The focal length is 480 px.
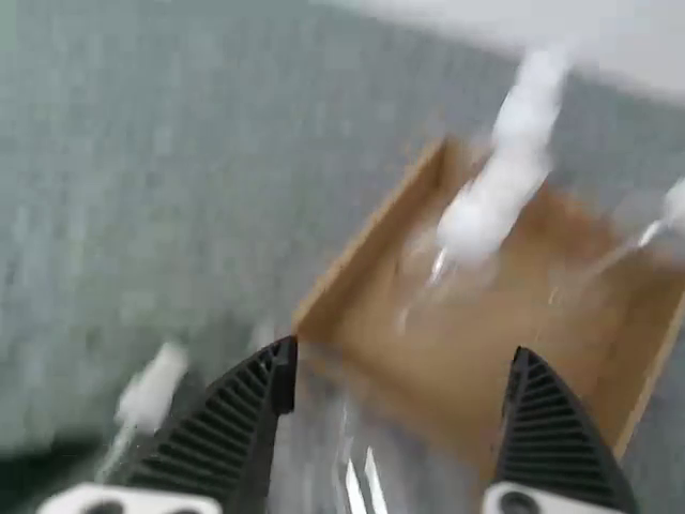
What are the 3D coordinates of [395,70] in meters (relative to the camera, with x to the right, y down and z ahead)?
(0.036, -0.155, 0.401)

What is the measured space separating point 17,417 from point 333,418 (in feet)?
0.541

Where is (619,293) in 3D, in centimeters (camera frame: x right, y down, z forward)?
(15.7, 2.1, 28.5)

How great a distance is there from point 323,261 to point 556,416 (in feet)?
0.696

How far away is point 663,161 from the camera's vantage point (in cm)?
36.7

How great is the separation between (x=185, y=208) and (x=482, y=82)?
25.6 cm

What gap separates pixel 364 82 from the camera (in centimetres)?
39.0

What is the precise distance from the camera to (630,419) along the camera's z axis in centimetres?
21.3

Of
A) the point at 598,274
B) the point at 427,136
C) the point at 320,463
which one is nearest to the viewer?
the point at 320,463

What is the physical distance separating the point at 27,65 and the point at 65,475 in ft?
1.038

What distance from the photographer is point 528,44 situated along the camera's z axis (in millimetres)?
385

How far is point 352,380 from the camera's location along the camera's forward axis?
0.255 meters

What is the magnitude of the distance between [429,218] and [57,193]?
0.245m

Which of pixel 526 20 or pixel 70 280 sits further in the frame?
pixel 526 20

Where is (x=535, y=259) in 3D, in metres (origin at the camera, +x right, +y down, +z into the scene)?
(0.117, 0.001, 0.307)

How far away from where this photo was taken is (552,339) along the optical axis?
0.936ft

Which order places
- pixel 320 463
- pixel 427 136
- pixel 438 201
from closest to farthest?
pixel 320 463, pixel 438 201, pixel 427 136

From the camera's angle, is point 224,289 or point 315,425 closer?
point 315,425

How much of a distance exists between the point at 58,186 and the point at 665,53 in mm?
435

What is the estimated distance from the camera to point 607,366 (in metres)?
0.269

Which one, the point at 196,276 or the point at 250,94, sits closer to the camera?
the point at 196,276

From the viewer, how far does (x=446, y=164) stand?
0.294 m

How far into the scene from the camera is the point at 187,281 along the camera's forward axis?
291 mm
